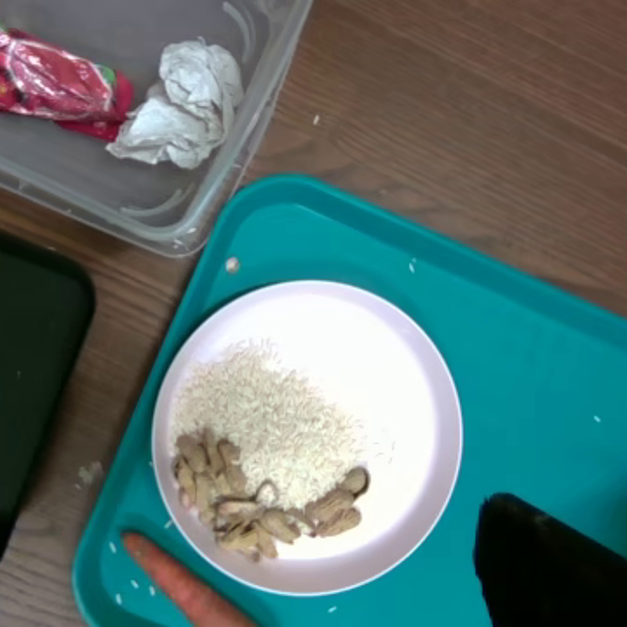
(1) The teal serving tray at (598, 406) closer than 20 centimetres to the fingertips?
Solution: nope
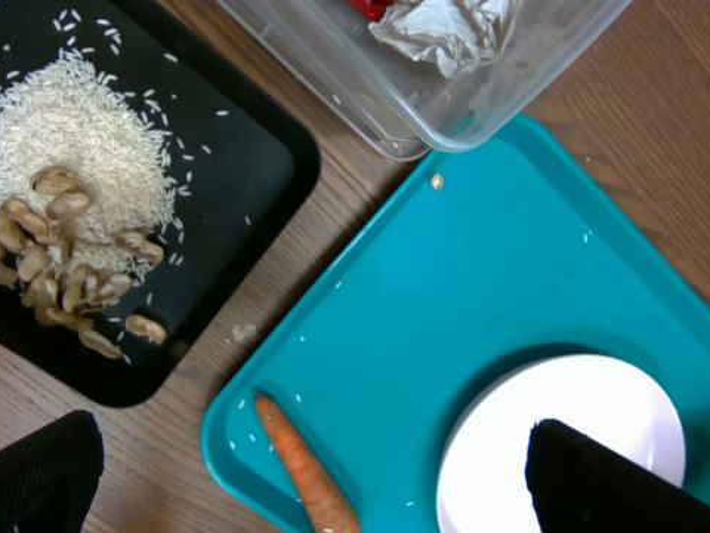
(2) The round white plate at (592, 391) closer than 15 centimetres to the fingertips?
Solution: nope
